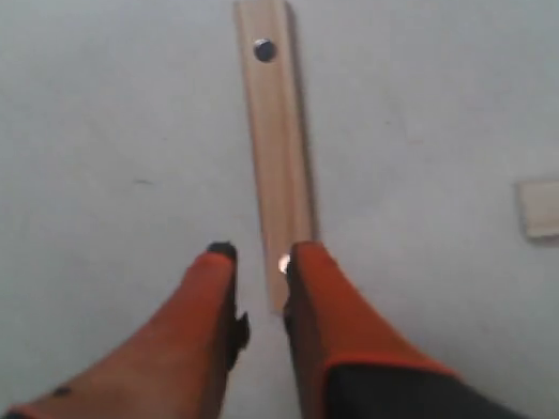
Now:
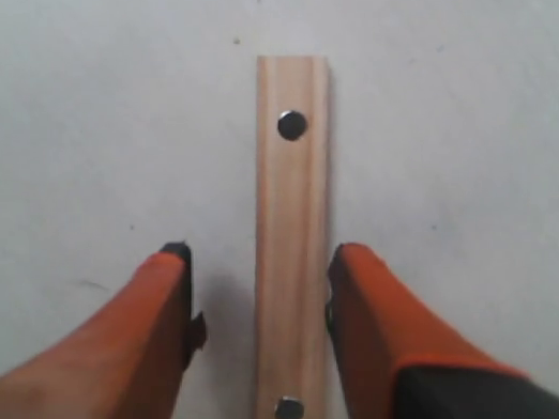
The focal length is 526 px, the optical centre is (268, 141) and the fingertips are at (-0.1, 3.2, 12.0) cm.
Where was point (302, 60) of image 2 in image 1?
[265, 1]
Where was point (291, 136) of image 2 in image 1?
[266, 59]
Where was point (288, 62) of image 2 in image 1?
[256, 3]
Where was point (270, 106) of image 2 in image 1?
[247, 38]
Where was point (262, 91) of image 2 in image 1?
[240, 27]
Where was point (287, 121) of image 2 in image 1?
[261, 48]
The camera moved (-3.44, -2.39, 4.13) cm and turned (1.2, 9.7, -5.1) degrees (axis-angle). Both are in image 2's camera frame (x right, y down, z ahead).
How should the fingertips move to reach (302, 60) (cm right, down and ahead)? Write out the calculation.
Same point in image 1: (265, 1)
Lens distortion: small
With the camera's turn undone = (265, 1) rotated by (-1.2, -9.7, 5.1) degrees = (188, 7)
Parallax in x = 188 - 302 = -114 px
Pixels from centre = 188 - 268 = -80 px
Depth = (focal length · move right - pixels from centre · move ahead) / parallax = (526 · (-3.44) - (-80) · 4.13) / (-114) = (-1809.44 - (-330.4)) / (-114) = -1479.04 / (-114) = 13.0 cm
Right of the camera = (x - centre x) · depth / focal length = (302 - 268) · 13.0 / 526 = 0.8 cm
Down from the camera = (y - centre y) · depth / focal length = (60 - 141) · 13.0 / 526 = -2.0 cm
Offset = (right, down, depth) - fingertips = (0.8, -2.0, 13.0) - (-0.1, 3.2, 12.0) = (0.9, -5.2, 1.0) cm
Between the fingers? no
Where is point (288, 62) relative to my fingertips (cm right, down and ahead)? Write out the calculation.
Same point in image 1: (256, 3)
Lens distortion: small
With the camera's turn undone = (256, 3) rotated by (-1.2, -9.7, 5.1) degrees = (178, 8)
Parallax in x = 178 - 288 = -110 px
Pixels from centre = 178 - 268 = -90 px
Depth = (focal length · move right - pixels from centre · move ahead) / parallax = (526 · (-3.44) - (-90) · 4.13) / (-110) = (-1809.44 - (-371.7)) / (-110) = -1437.74 / (-110) = 13.1 cm
Right of the camera = (x - centre x) · depth / focal length = (288 - 268) · 13.1 / 526 = 0.5 cm
Down from the camera = (y - centre y) · depth / focal length = (62 - 141) · 13.1 / 526 = -2.0 cm
Offset = (right, down, depth) - fingertips = (0.5, -2.0, 13.1) - (-0.1, 3.2, 12.0) = (0.6, -5.2, 1.1) cm
Between the fingers? no
